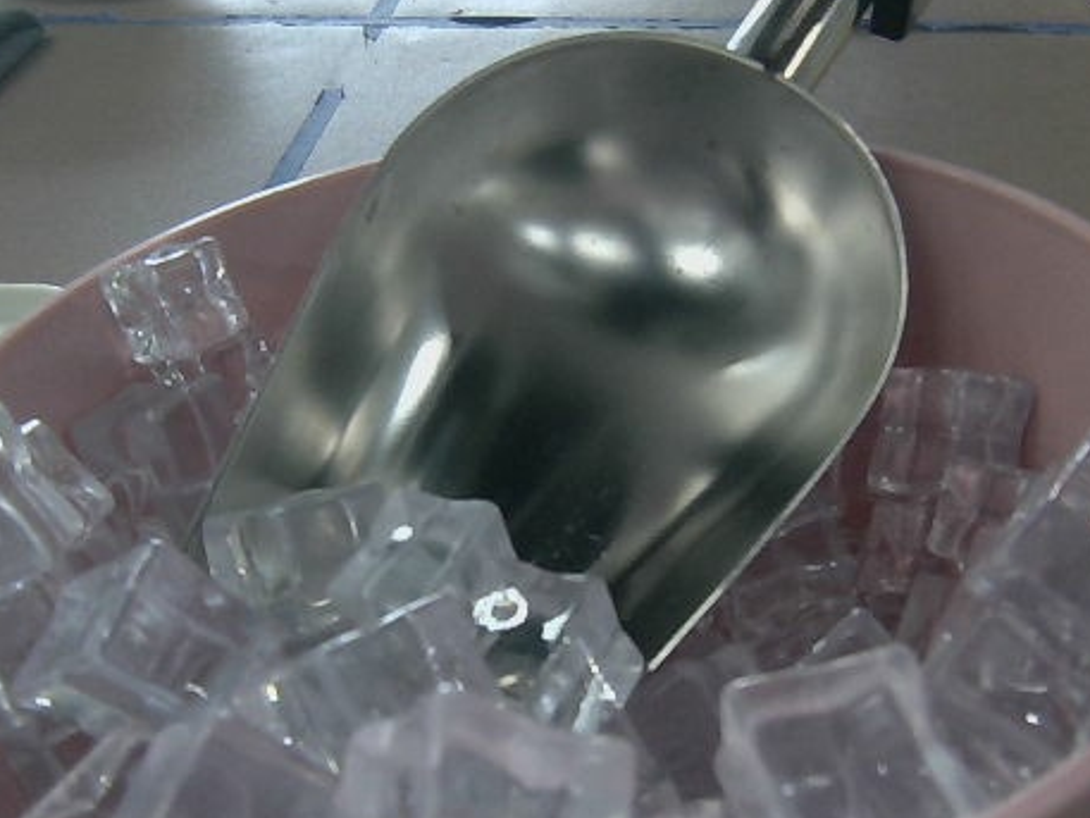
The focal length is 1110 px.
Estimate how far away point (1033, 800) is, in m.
0.122
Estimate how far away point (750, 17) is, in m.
0.207
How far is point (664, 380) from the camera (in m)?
0.201
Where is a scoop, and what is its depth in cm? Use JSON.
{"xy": [602, 308], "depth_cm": 20.3}
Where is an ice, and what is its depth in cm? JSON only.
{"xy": [485, 816], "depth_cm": 11.0}
